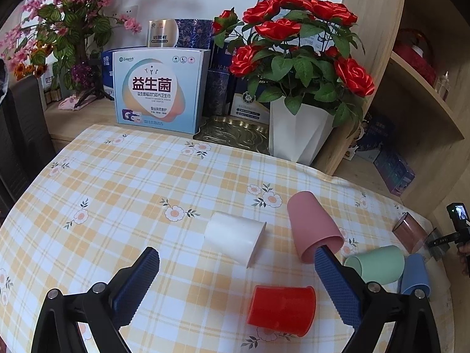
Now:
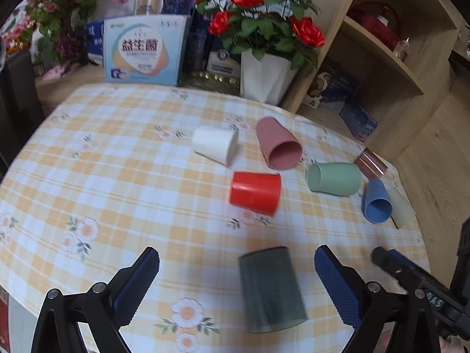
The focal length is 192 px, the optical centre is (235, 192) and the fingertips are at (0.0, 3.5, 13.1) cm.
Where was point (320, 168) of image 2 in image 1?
[361, 261]
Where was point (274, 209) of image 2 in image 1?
[304, 330]
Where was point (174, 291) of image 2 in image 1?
out of view
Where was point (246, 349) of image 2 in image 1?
out of view
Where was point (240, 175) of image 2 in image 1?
[264, 296]
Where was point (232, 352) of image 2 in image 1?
out of view
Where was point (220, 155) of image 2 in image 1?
[241, 256]
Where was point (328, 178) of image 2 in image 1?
[369, 270]
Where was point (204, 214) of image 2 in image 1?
[215, 332]
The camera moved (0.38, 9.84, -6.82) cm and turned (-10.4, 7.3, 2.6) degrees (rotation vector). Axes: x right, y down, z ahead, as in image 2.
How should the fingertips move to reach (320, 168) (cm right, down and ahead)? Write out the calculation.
In image 1: (361, 261)
Lens distortion: too large to triangulate
Estimated depth ≈ 32.7 cm
Right of the camera ≈ 15.8 cm
Down from the camera ≈ -4.3 cm
From the fingertips = (right, down, depth) - fingertips = (15.8, -4.3, 32.7) - (0.0, 3.5, 13.1) = (15.8, -7.8, 19.6) cm
Would closing now pinch that exact spot? no
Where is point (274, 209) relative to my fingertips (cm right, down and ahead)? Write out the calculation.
In image 1: (304, 330)
Lens distortion: too large to triangulate
Estimated depth ≈ 26.0 cm
Right of the camera ≈ 5.4 cm
Down from the camera ≈ 2.4 cm
From the fingertips = (right, down, depth) - fingertips = (5.4, 2.4, 26.0) - (0.0, 3.5, 13.1) = (5.4, -1.1, 12.9) cm
Would closing now pinch that exact spot? no
